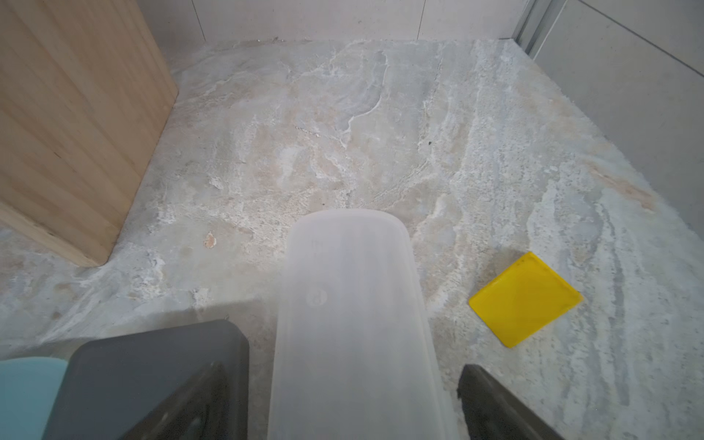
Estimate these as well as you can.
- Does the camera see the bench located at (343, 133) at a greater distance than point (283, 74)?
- no
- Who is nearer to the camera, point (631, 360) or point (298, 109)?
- point (631, 360)
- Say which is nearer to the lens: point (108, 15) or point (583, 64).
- point (108, 15)
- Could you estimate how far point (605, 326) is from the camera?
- 142mm
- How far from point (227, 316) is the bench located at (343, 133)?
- 176mm
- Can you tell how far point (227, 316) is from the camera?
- 144mm
